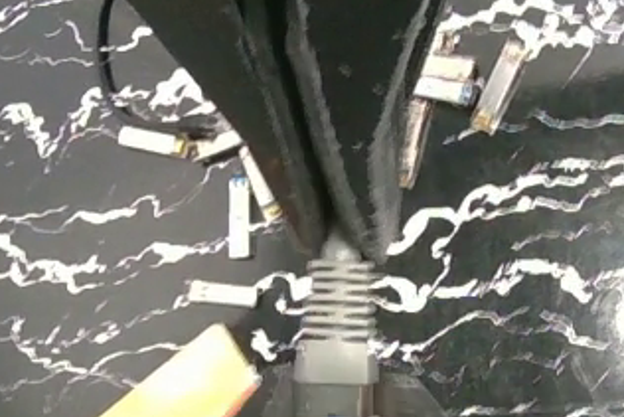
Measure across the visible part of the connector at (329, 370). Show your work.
Physical size ≈ 1.4 cm
Edges: (295, 370), (376, 370)
Apparent size = 376 - 295 = 81 px
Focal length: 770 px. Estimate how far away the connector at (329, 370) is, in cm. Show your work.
Depth = focal length * physical size / apparent size = 770 * 1.4 / 81 = 13.3 cm
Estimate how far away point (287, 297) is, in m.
0.530
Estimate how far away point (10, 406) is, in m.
0.595
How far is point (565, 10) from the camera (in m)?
0.490
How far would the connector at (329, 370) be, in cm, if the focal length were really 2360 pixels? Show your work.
Depth = focal length * physical size / apparent size = 2360 * 1.4 / 81 = 40.8 cm
